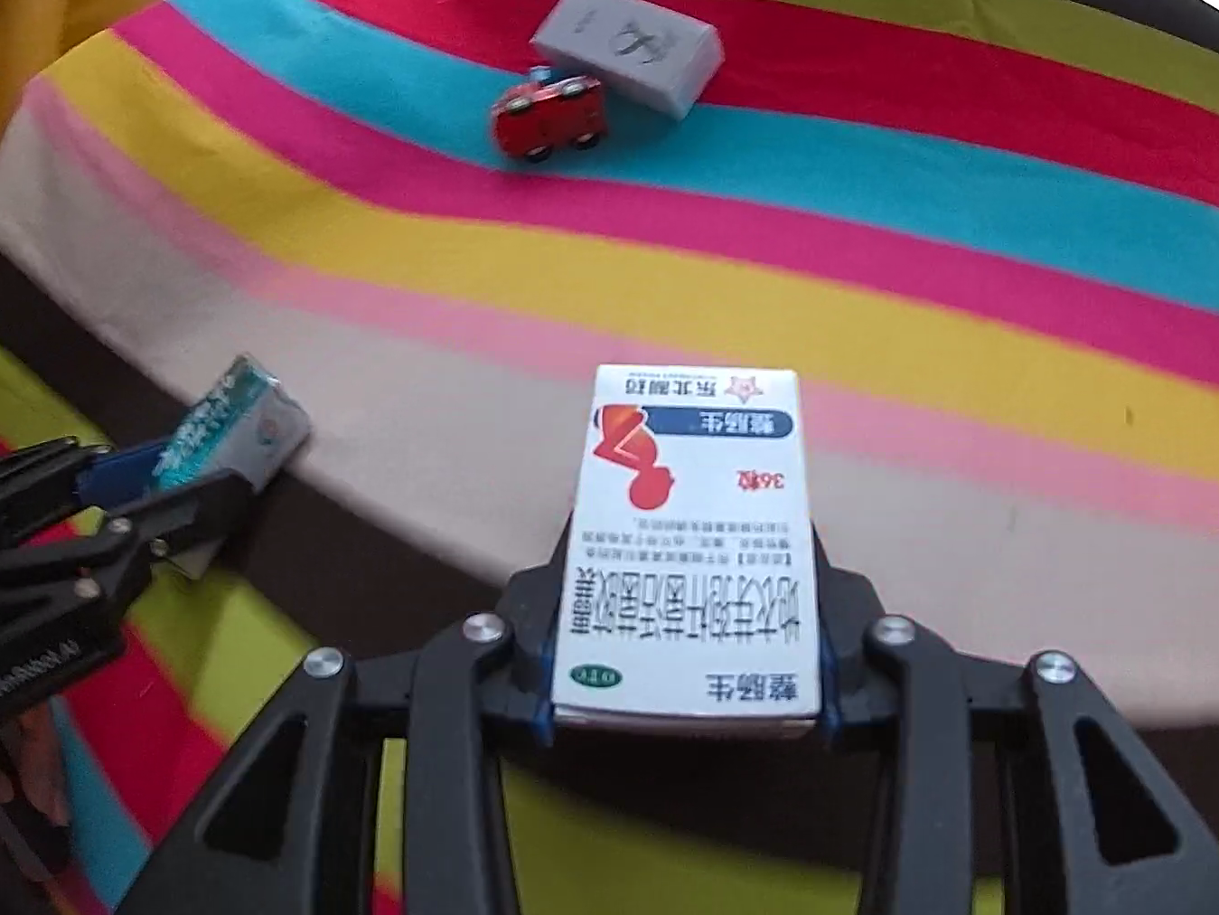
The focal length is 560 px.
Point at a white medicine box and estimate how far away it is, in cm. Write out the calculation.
Pixel: (693, 531)
Opposite edges: (568, 543), (815, 550)
Size in pixels = √((815 - 568)² + (550 - 543)²) = 247 px
Physical size ≈ 4.2 cm
Depth = focal length × physical size / size in pixels = 560 × 4.2 / 247 = 9.5 cm
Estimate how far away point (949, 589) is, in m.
0.14
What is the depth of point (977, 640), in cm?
12.7
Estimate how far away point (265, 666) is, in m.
0.12
